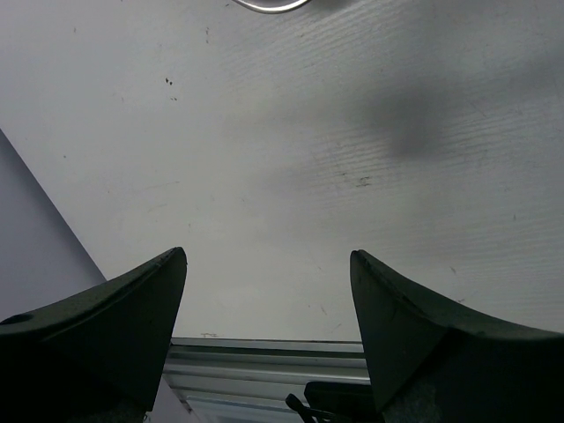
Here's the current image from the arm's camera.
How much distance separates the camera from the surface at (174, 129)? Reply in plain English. It's 23.2 centimeters away.
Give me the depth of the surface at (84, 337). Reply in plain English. It's about 7.4 centimeters away.
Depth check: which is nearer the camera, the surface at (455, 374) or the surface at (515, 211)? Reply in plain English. It's the surface at (455, 374).
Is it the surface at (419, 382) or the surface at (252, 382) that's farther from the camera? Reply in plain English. The surface at (252, 382) is more distant.
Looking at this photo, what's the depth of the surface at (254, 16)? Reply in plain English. 17.9 centimeters or so.
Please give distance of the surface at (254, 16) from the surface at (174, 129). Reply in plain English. I'd say 9.1 centimeters.
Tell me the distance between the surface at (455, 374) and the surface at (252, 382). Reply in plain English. About 35.0 centimeters.
